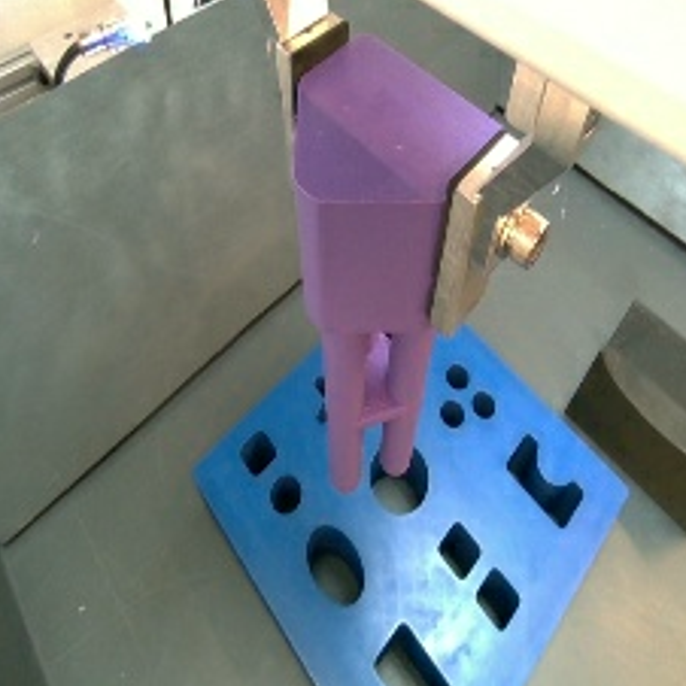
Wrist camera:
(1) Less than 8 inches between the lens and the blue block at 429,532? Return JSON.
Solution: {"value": false}
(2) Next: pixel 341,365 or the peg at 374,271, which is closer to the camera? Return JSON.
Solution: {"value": "peg at 374,271"}
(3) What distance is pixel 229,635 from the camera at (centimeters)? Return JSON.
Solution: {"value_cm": 34.4}
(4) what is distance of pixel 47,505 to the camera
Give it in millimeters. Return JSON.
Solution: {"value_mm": 382}
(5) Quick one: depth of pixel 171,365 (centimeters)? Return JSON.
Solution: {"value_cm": 41.1}
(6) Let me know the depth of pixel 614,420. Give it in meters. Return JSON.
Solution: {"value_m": 0.384}
